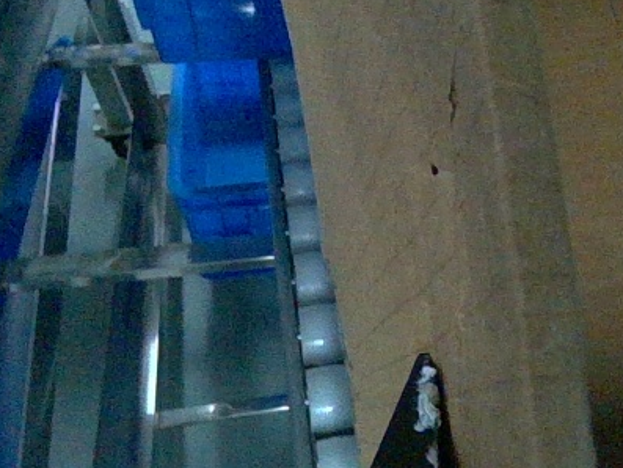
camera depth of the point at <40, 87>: 21.4 in
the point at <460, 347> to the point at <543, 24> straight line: 10.0 in
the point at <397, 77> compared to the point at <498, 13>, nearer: the point at <498, 13>
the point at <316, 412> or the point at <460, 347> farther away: the point at <316, 412>
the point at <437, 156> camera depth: 3.1 in
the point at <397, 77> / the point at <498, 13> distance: 1.5 in
